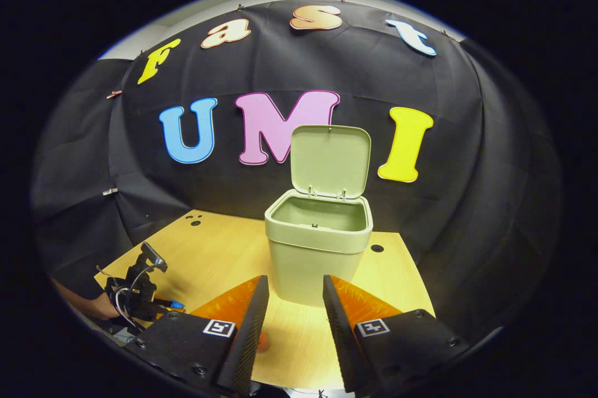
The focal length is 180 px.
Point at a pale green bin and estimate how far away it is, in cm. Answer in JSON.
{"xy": [318, 218], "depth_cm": 51.5}
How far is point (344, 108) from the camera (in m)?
0.474
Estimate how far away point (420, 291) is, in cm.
36.6
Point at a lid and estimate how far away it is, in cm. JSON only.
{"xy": [330, 146], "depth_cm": 40.4}
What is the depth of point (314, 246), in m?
0.293
